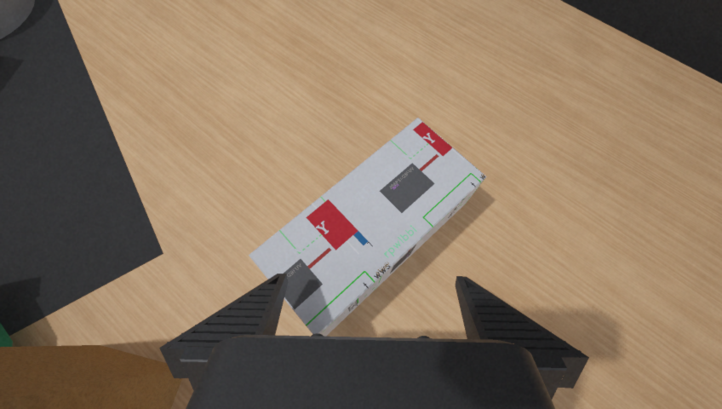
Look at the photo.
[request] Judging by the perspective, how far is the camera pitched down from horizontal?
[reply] 69°.
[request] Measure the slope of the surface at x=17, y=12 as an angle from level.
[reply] 90°.
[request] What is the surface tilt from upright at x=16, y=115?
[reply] 90°.
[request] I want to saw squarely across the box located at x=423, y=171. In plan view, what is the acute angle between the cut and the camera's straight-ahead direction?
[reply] 43°.
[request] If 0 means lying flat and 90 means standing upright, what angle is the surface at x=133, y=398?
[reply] 90°.
